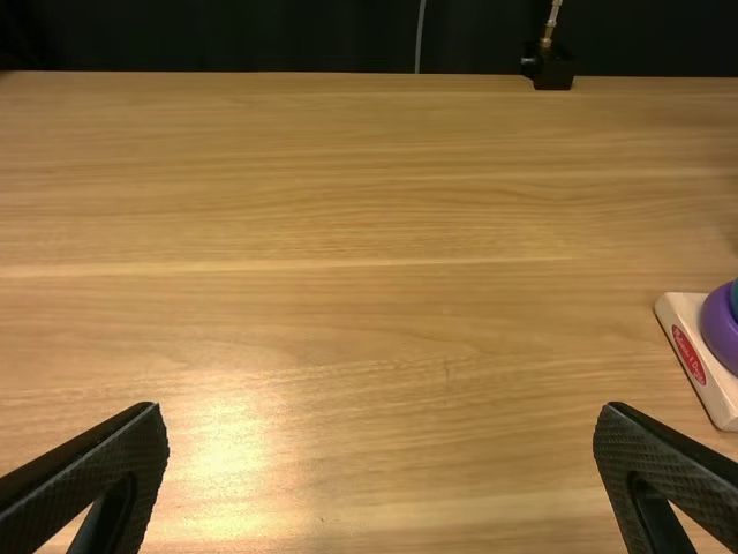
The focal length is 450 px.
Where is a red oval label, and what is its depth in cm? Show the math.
Pixel: (687, 354)
Endpoints: (672, 328), (705, 383)
Span in pixels = √((705 - 672)² + (383 - 328)²) = 64 px
True span ≈ 3.6 cm
Depth = focal length × true span / span in pixels = 450 × 3.6 / 64 = 25.3 cm
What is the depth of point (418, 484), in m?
0.203
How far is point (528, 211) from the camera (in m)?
0.360
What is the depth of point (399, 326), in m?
0.271
